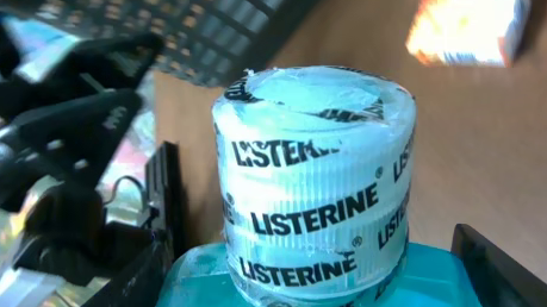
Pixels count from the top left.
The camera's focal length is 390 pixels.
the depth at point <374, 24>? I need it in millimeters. About 367 millimeters
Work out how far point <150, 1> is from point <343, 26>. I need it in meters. About 0.205 meters
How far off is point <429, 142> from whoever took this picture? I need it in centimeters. About 27.2 centimeters
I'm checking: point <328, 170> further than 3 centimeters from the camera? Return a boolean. True
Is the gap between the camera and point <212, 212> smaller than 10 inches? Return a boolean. False
